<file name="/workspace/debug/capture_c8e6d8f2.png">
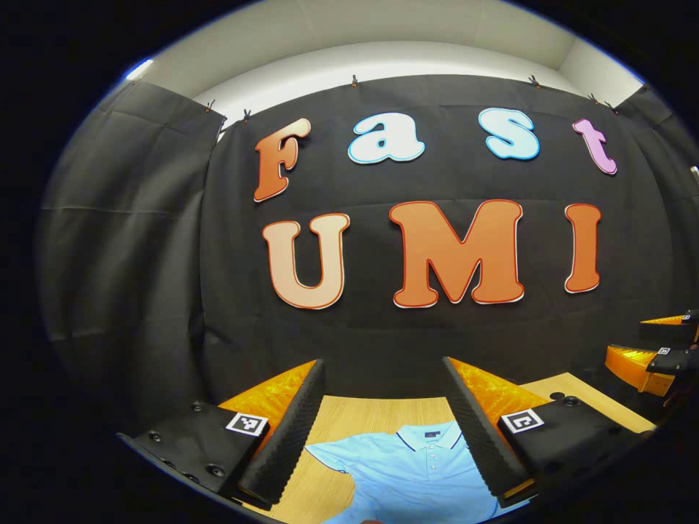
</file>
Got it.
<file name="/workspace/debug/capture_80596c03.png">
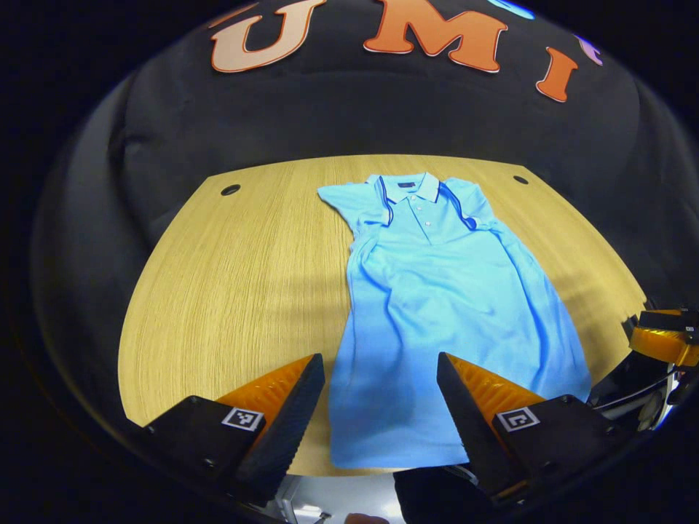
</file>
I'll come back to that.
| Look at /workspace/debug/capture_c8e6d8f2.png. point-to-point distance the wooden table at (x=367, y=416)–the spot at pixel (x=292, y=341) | 14.1 inches |
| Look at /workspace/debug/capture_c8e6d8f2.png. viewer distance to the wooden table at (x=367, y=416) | 21.0 inches |
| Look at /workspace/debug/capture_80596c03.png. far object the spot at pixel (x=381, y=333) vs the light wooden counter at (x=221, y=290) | The light wooden counter at (x=221, y=290) |
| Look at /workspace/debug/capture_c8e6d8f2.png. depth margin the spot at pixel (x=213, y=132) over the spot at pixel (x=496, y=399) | 32.1 inches |
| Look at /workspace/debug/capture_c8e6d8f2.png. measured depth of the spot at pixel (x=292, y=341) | 27.9 inches |
